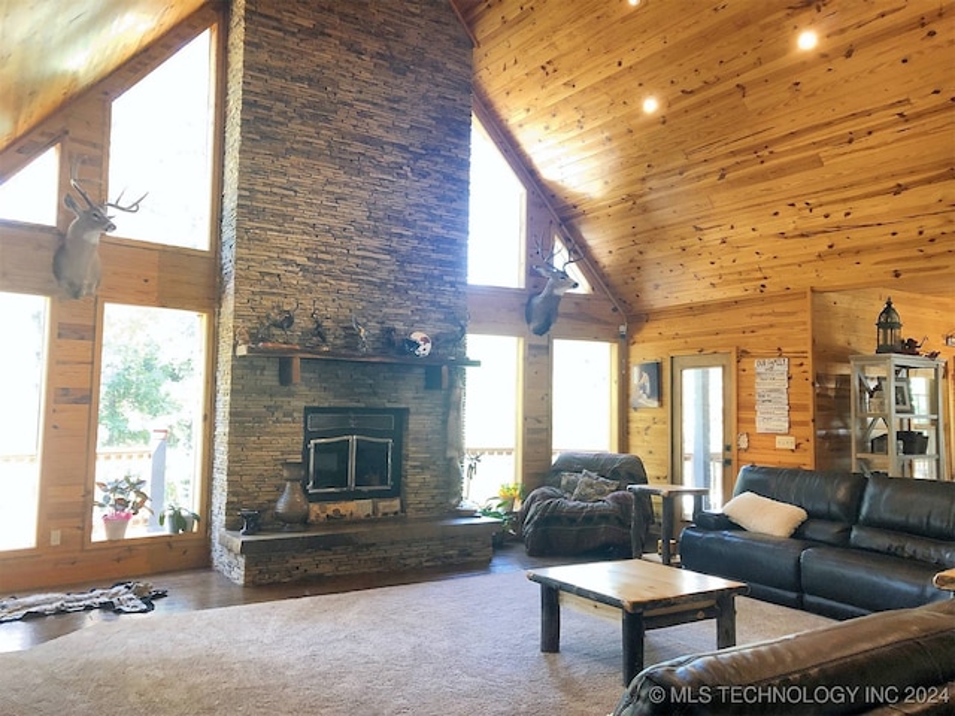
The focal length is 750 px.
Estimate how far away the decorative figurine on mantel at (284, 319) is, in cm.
612.1
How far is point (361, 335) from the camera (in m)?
6.398
